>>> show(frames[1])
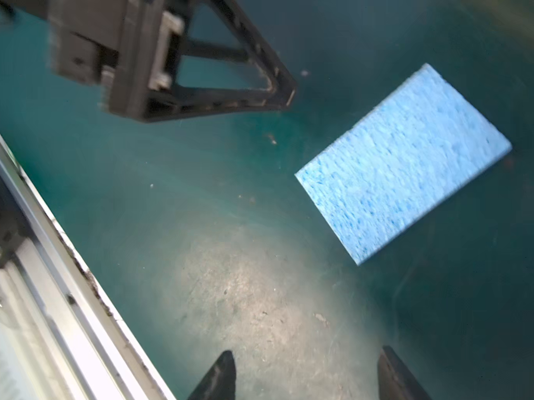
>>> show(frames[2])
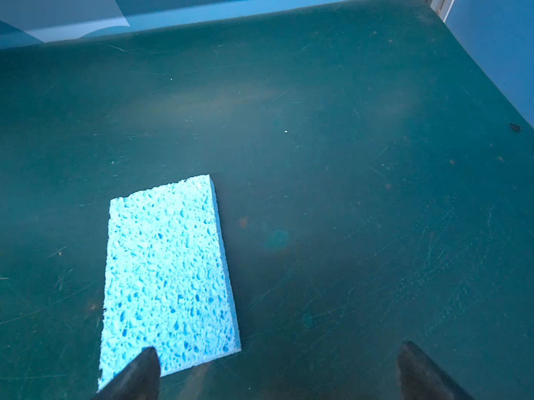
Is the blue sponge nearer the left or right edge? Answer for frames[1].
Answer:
right
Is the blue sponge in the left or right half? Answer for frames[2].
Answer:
left
